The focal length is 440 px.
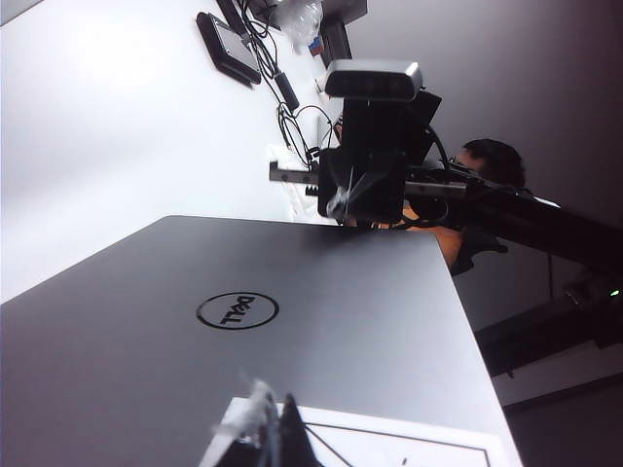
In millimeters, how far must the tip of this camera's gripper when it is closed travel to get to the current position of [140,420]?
65

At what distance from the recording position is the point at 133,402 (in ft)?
0.473

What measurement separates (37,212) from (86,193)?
0.050 m

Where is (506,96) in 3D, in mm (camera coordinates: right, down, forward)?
(765, -565, 1818)

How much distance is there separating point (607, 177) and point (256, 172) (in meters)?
1.718

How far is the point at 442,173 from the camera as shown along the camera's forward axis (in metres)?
0.393

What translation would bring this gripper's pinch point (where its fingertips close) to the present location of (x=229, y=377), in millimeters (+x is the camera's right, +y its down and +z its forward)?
(-23, 13, 62)

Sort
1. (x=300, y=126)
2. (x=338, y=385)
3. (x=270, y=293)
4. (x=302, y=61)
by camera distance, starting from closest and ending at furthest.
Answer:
(x=338, y=385) → (x=270, y=293) → (x=300, y=126) → (x=302, y=61)

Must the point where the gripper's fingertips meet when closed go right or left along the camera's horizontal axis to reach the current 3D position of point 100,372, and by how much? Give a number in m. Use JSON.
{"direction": "left", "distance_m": 0.069}

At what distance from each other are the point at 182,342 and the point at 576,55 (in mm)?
2031

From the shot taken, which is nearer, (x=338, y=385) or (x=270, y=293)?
(x=338, y=385)

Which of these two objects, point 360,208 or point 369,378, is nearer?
point 369,378

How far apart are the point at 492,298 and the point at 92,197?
6.397 feet

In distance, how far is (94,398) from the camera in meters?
0.145

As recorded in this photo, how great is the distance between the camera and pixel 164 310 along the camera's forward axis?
0.200 metres

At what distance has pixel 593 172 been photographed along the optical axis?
1832 millimetres

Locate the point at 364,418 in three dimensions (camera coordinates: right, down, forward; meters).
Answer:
(0.014, 0.059, 0.141)

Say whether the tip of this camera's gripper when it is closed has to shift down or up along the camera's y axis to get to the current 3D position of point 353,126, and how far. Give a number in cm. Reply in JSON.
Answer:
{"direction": "up", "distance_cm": 12.4}

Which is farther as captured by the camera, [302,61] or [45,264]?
[302,61]

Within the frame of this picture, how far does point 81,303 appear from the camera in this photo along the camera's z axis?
207mm

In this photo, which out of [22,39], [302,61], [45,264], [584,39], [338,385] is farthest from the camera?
[584,39]

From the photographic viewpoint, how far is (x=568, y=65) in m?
1.752

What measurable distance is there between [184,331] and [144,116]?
1.059 feet

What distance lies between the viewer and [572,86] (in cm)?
176.7

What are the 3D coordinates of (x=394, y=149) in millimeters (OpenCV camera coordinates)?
(60, -68, 351)

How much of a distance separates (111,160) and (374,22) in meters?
1.759

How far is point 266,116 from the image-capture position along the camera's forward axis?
0.869 metres
